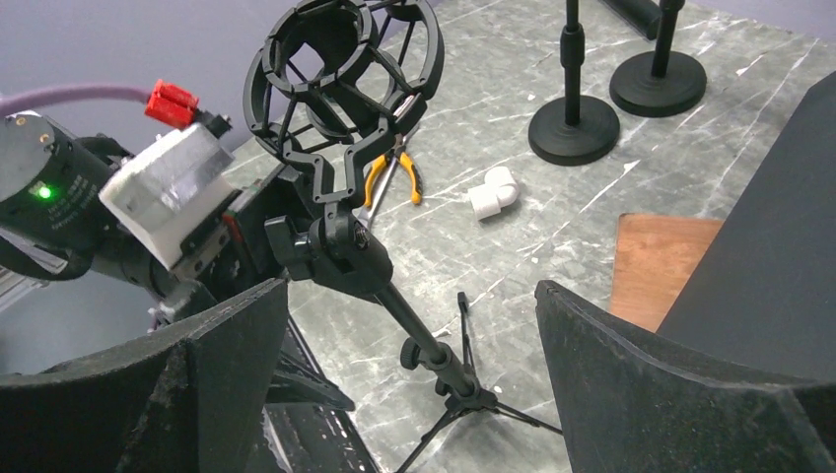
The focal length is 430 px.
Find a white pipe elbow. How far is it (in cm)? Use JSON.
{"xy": [492, 196], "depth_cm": 48.7}
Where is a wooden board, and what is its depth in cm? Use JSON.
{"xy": [662, 241], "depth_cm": 42.3}
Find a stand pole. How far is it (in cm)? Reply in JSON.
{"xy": [660, 81], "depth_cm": 52.6}
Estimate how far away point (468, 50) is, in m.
0.694
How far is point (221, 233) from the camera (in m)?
0.229
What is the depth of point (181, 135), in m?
0.190
